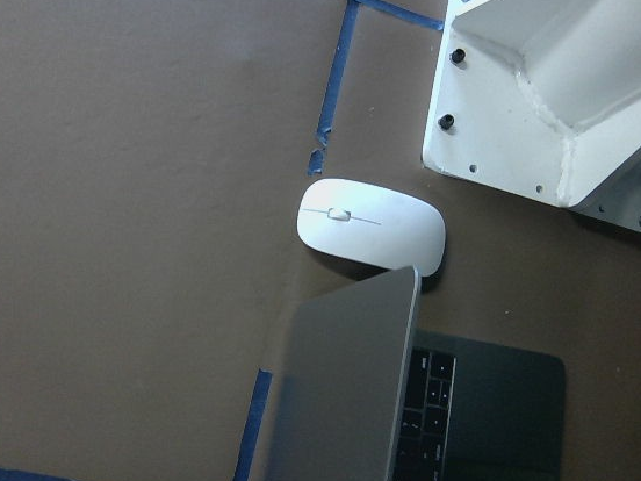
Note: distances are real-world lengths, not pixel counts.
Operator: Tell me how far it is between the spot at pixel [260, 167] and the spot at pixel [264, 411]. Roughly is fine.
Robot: They're about 168 millimeters apart.
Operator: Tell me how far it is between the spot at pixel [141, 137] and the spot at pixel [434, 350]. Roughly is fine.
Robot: They're about 252 millimeters apart.
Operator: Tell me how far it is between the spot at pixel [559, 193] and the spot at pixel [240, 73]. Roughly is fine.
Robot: They're about 267 millimeters apart.
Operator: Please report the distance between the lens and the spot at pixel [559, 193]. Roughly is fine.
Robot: Around 430 millimeters.
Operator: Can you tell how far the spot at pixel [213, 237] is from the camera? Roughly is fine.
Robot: Close to 372 millimeters.
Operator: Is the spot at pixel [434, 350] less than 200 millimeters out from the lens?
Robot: No
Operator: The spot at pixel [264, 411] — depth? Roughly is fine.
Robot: It's roughly 354 millimeters from the lens.
